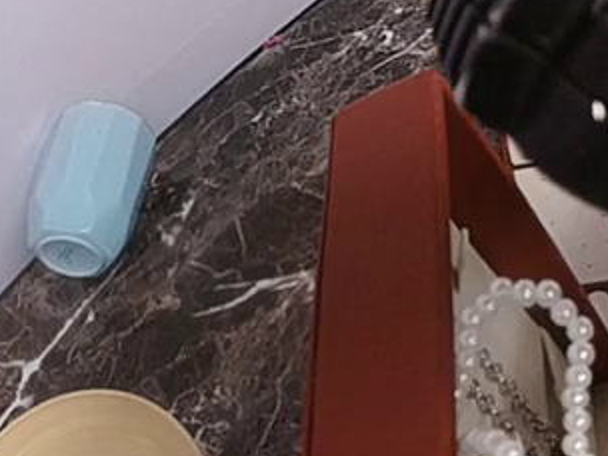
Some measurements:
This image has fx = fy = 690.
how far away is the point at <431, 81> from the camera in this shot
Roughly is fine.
approximately 147 mm

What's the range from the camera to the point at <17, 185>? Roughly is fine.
approximately 515 mm

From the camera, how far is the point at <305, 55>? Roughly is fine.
approximately 576 mm

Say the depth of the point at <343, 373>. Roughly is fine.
approximately 110 mm

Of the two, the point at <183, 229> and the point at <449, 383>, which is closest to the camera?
the point at <449, 383>

